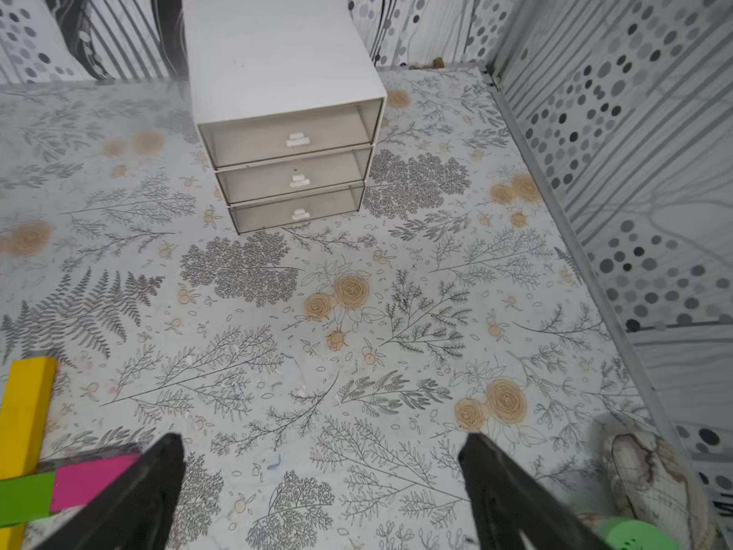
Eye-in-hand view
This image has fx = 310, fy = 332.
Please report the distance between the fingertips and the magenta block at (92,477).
Approx. 10.5 inches
